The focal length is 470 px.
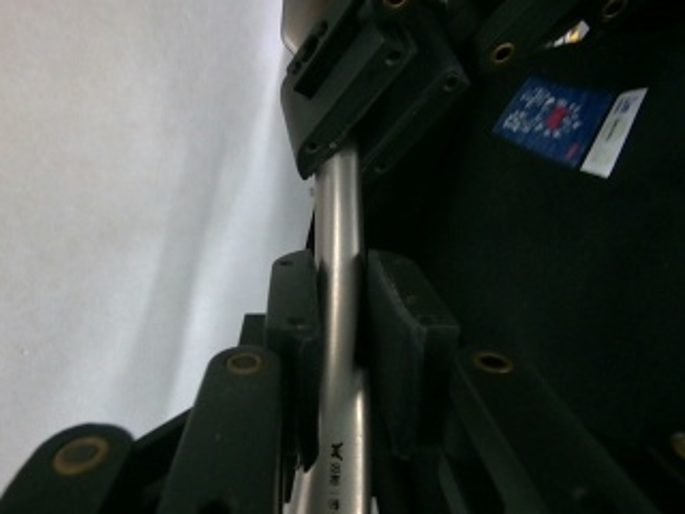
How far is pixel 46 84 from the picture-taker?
132 millimetres

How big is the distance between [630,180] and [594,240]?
3.0 cm

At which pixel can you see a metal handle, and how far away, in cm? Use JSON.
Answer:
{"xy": [339, 230], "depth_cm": 9.2}

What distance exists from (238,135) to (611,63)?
183mm

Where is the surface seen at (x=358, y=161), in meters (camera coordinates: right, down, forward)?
(0.003, -0.020, 0.097)

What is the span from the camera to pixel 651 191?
8.17 inches

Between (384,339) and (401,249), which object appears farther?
(401,249)

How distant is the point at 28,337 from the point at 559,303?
203 millimetres

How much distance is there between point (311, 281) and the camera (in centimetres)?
8.4

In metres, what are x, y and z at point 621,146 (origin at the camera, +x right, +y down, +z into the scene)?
(0.124, -0.049, 0.218)

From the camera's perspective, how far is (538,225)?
220 millimetres

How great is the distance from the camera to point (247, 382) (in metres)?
0.062

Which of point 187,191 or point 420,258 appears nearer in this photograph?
point 187,191

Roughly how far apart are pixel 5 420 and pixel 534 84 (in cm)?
26.1

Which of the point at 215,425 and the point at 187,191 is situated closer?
the point at 215,425

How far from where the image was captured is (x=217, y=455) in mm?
50

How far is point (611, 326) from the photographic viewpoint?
202 millimetres

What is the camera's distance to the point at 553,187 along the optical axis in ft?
0.732
